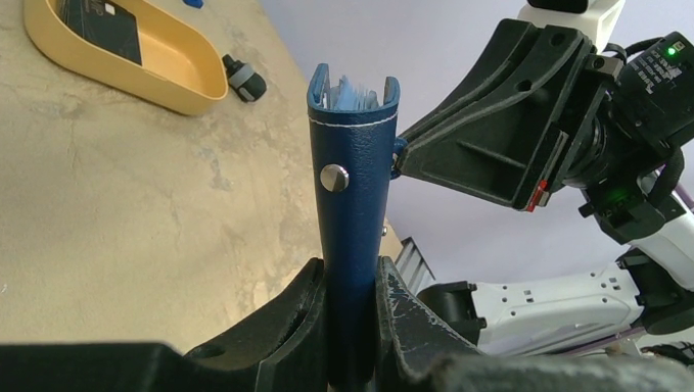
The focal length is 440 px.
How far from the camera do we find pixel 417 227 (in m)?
0.85

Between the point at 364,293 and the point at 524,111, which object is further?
the point at 524,111

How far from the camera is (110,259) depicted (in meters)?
0.36

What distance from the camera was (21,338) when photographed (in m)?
0.29

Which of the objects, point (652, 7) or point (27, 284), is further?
point (652, 7)

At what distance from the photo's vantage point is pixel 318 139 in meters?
0.10

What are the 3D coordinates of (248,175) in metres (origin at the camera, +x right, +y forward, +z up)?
(-0.119, 0.548, 0.026)

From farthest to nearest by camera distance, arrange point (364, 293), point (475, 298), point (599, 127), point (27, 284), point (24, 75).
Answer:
point (475, 298), point (24, 75), point (27, 284), point (599, 127), point (364, 293)

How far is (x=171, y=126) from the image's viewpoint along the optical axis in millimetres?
476

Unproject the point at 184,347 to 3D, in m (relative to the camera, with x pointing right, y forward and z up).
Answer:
(-0.135, 0.375, -0.126)

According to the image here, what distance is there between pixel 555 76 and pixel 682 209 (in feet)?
0.73

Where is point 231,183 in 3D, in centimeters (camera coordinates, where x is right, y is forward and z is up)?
(-13.2, 51.5, 1.5)

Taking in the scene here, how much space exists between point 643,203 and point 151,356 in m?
0.36

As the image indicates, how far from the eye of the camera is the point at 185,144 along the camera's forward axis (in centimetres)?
48.4

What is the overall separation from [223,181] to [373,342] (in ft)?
1.35

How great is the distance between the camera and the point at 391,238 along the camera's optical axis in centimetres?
80.4

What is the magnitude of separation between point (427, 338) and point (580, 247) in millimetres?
786

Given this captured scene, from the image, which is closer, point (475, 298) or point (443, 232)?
point (475, 298)

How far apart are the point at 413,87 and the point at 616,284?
449mm

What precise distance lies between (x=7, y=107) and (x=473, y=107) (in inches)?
13.56

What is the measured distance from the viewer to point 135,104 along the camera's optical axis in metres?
0.45

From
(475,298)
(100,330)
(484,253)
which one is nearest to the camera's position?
(100,330)

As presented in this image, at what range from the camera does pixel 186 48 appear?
527mm
